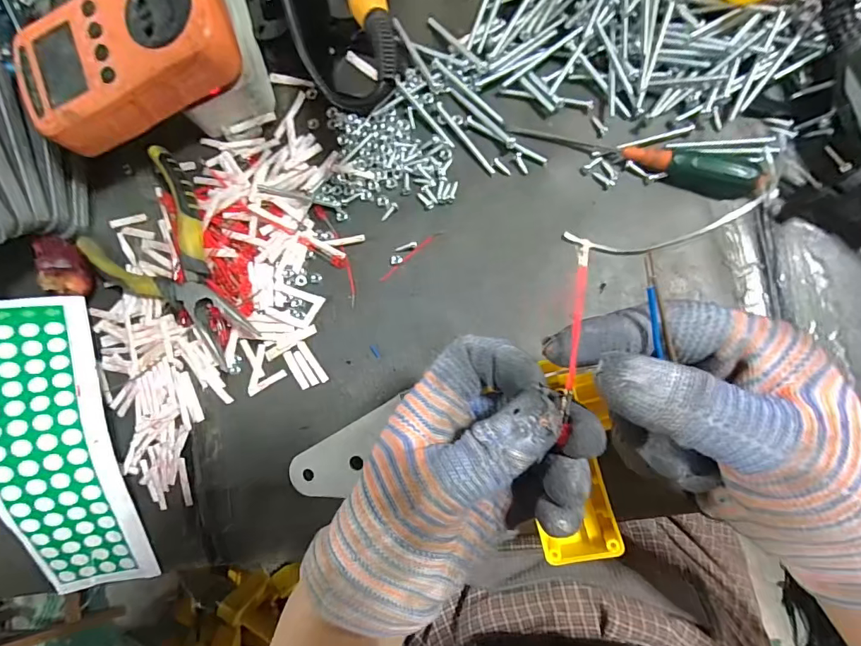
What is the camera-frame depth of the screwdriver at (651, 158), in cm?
26.2
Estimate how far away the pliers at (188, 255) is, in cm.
30.5
